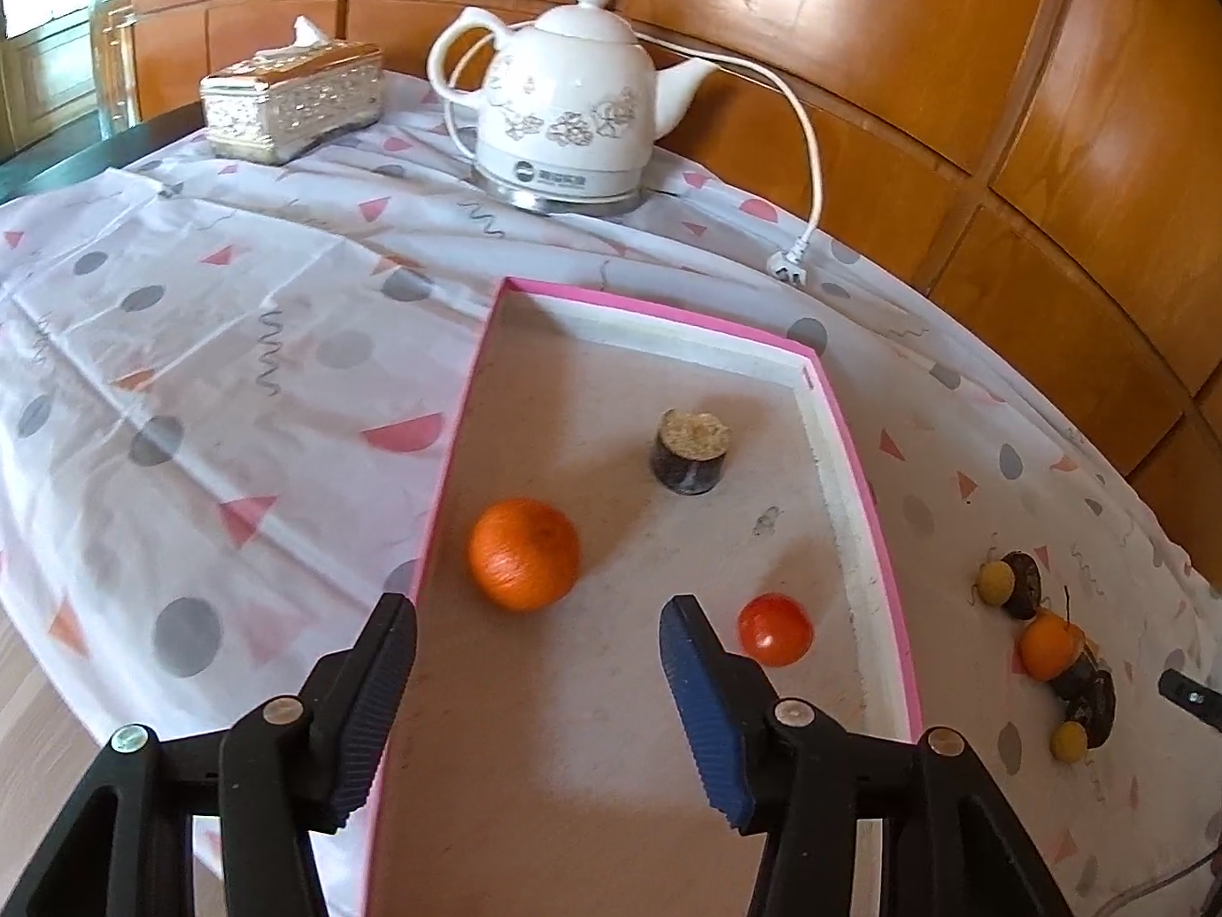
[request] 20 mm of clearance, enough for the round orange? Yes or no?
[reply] no
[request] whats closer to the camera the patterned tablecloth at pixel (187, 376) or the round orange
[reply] The round orange, it seems.
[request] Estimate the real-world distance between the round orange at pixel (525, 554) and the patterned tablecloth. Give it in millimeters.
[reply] Looks like 207 mm.
